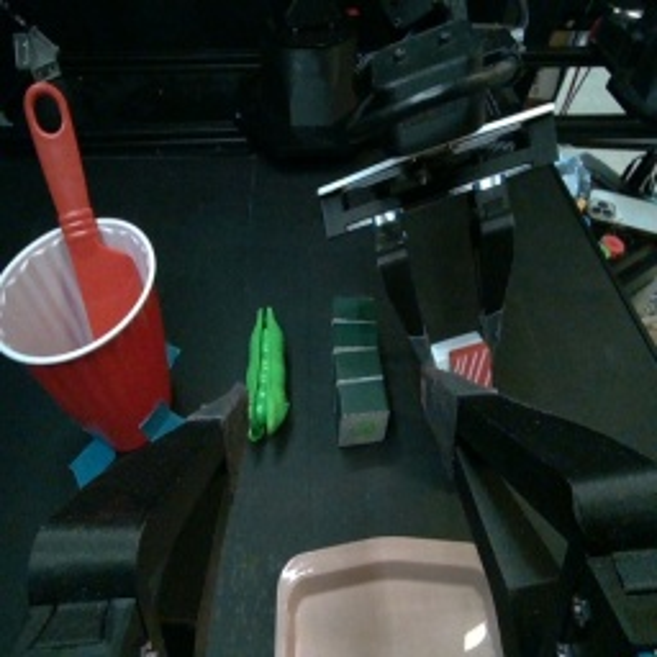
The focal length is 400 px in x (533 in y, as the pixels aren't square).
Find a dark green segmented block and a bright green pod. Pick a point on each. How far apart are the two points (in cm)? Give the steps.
Dark green segmented block: pixel (358, 378), depth ≈ 31.2 cm
Bright green pod: pixel (268, 378), depth ≈ 32.1 cm
Gap in the image plane ≈ 7.1 cm
Depth gap = 32.1 − 31.2 = 0.9 cm
Distance = √(gap in the image plane² + depth gap²) = √(7.1² + 0.9²) = 7.2 cm
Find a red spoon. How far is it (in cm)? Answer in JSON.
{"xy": [60, 168], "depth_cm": 26.5}
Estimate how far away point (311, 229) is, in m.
0.448
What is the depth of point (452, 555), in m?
0.268
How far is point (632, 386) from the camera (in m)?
0.351
